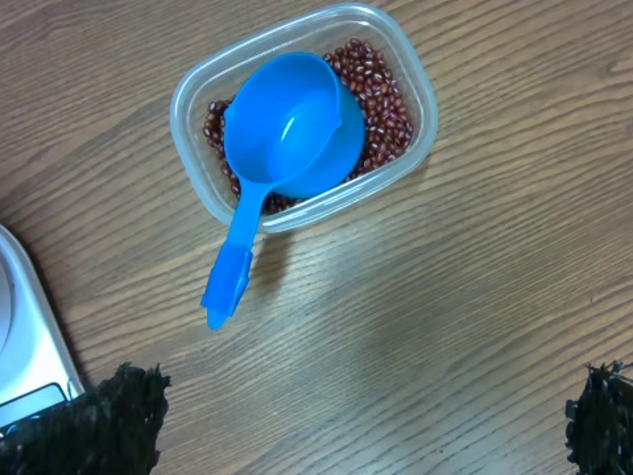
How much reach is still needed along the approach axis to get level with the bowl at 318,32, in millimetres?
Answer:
232 millimetres
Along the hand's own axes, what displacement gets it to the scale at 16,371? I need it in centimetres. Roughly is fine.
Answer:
Left by 25 centimetres, down by 14 centimetres, forward by 16 centimetres
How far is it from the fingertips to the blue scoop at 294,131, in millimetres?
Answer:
224 millimetres
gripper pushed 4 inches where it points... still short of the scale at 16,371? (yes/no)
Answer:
Yes
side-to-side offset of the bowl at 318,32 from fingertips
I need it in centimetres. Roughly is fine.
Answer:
Left by 4 centimetres
